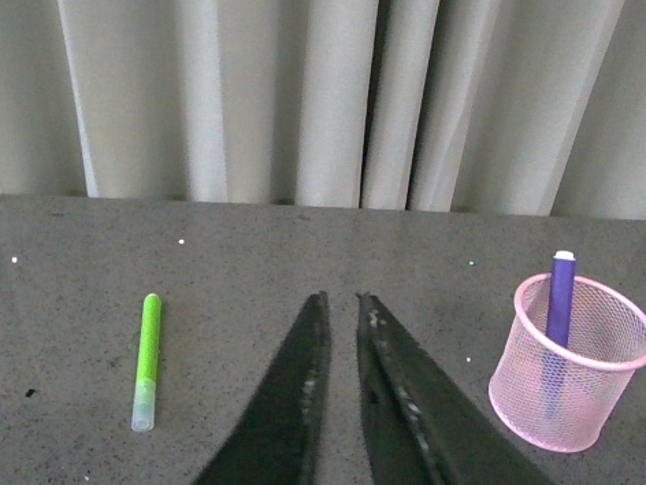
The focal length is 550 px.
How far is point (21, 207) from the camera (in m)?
0.628
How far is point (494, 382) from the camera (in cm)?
42.4
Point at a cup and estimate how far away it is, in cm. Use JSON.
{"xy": [554, 393], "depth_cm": 36.7}
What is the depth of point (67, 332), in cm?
46.5
